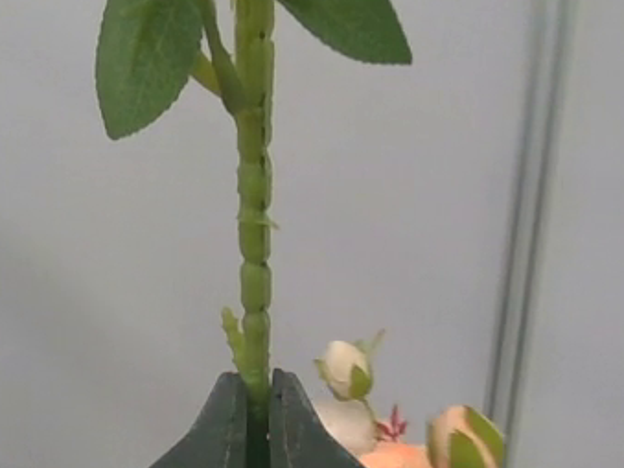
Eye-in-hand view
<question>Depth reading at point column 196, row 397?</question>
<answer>roughly 60.3 centimetres</answer>
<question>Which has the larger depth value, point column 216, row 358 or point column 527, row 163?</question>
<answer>point column 527, row 163</answer>
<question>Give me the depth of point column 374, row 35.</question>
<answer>roughly 12.0 centimetres</answer>
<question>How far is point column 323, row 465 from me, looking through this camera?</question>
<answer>roughly 9.3 centimetres</answer>
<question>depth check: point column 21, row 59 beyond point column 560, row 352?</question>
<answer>no</answer>
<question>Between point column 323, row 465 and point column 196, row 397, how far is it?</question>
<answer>roughly 53.2 centimetres</answer>
